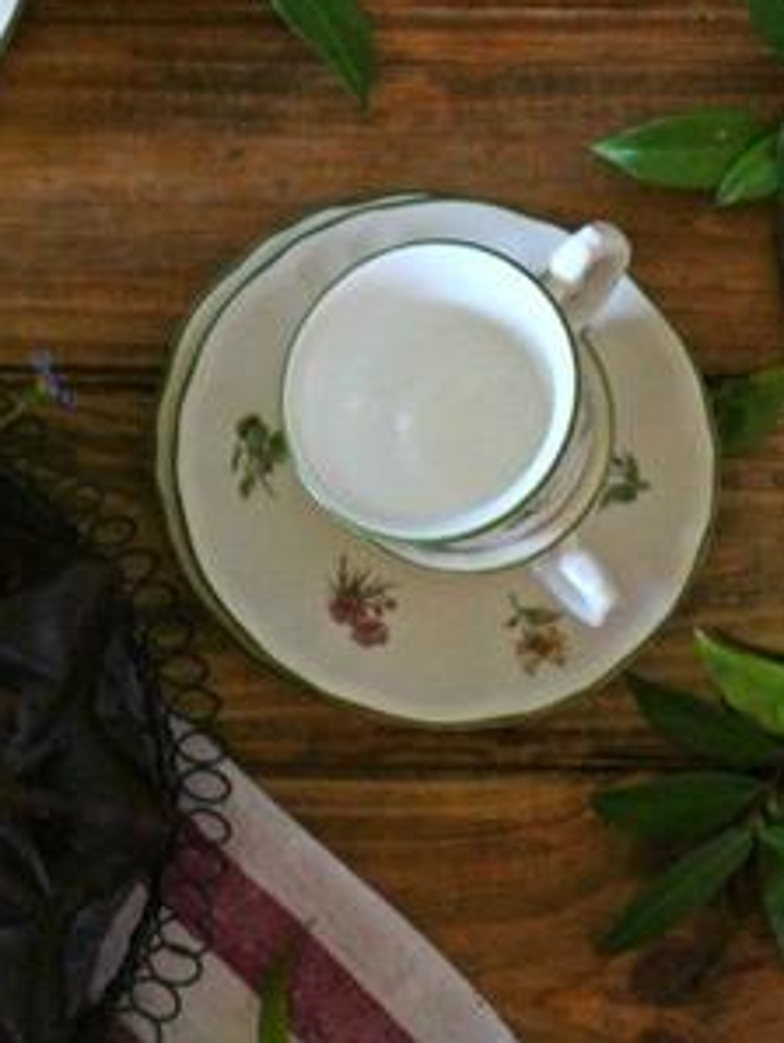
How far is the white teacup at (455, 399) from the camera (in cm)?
93.1
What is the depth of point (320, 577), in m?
0.96
